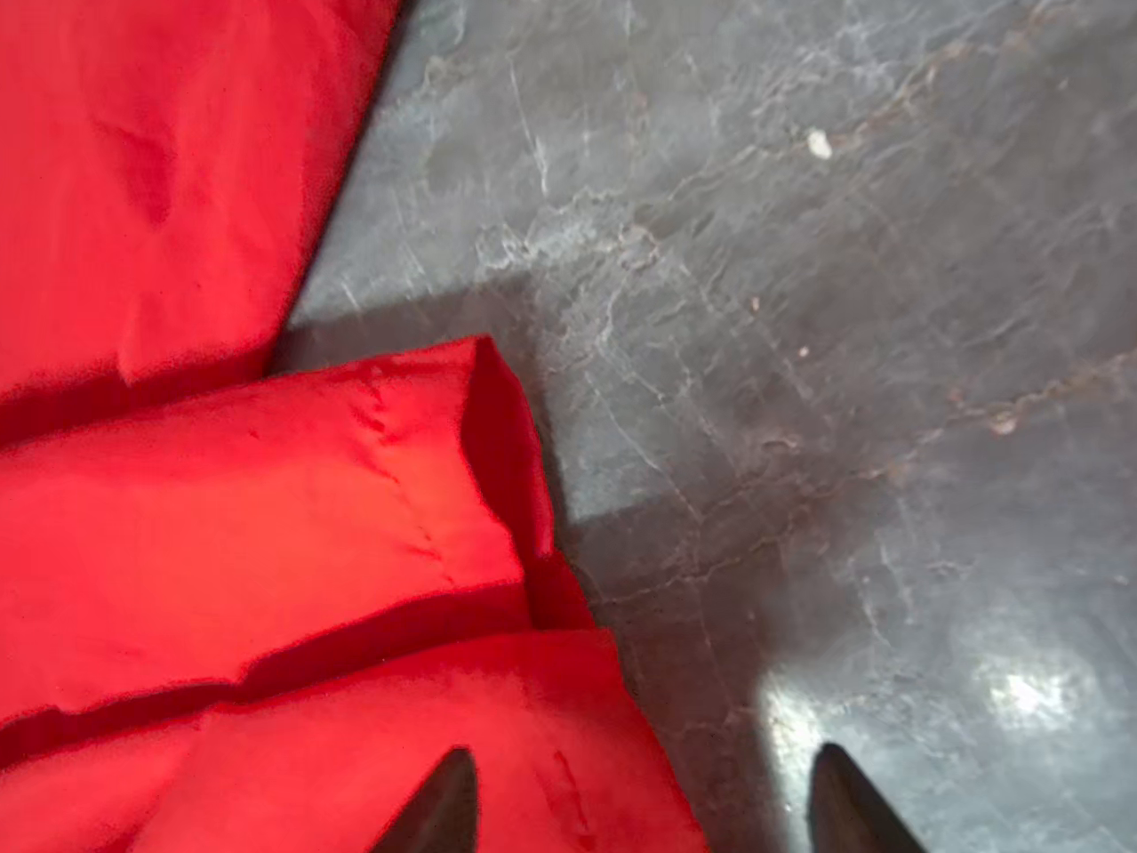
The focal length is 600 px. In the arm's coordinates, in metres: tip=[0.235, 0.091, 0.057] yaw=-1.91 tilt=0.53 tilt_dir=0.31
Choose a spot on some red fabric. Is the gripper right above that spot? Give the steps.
Red fabric: at (80, 100)
Spot straight below the gripper: (697, 667)
Offset right in the image ≈ -0.171 m
Offset up in the image ≈ 0.137 m
Image right, in the arm's axes = (cos(yaw), sin(yaw)) = (cos(-1.91), sin(-1.91)) = (-0.333, -0.943)
Image up, in the arm's axes = (-sin(yaw), cos(yaw)) = (0.943, -0.333)
Move = offset right × image right + offset up × image up = -0.171 × (-0.333, -0.943) + 0.137 × (0.943, -0.333) = (0.186, 0.116) m
Goal = tip + move = (0.235, 0.091) + (0.186, 0.116) = (0.421, 0.207) m
Distance to move = √(0.186² + 0.116²) = 0.219 m
Lined up (within 0.02 m)? 0.219 ≥ 0.02, so no
